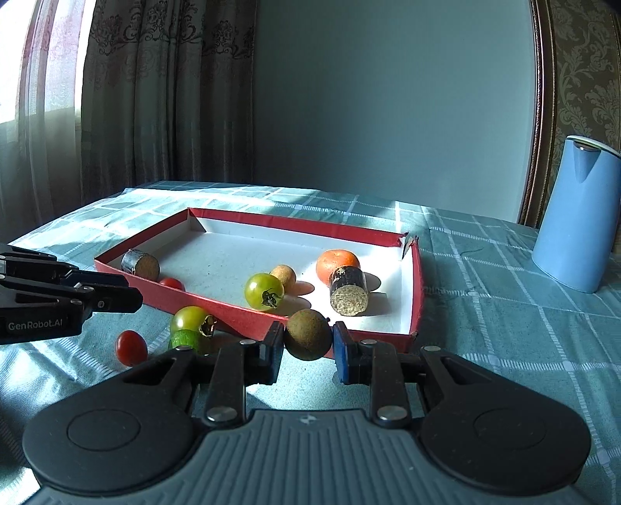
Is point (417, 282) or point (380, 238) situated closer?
point (417, 282)

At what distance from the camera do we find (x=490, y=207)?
90.4 cm

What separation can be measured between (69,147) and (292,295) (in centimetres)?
94.7

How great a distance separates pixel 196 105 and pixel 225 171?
371 millimetres

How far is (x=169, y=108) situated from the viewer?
3.003 feet

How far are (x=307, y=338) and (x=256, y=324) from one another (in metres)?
0.085

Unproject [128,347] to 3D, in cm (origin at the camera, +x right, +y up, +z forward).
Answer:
(-12.9, -6.4, 17.4)

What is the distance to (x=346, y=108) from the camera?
1070mm

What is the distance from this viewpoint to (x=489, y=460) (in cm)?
3.6

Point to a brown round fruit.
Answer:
[307, 339]

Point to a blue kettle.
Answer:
[575, 214]

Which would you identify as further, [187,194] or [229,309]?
[187,194]

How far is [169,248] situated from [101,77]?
89.3 cm

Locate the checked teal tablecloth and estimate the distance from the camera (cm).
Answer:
[505,311], 25.4 cm

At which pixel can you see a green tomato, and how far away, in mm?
(189, 319), 192 mm

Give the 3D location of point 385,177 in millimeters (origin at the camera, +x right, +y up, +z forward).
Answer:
(311, 321, 1098)

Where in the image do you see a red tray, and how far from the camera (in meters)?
[417,288], 0.243 meters

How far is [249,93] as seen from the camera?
1.232 metres

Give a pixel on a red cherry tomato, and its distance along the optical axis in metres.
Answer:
[131, 347], 0.175 metres

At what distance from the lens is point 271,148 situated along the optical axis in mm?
1308

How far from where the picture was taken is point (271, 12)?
3.377 ft

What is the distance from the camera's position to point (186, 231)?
405mm

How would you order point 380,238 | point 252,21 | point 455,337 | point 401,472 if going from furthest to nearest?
point 252,21
point 380,238
point 455,337
point 401,472
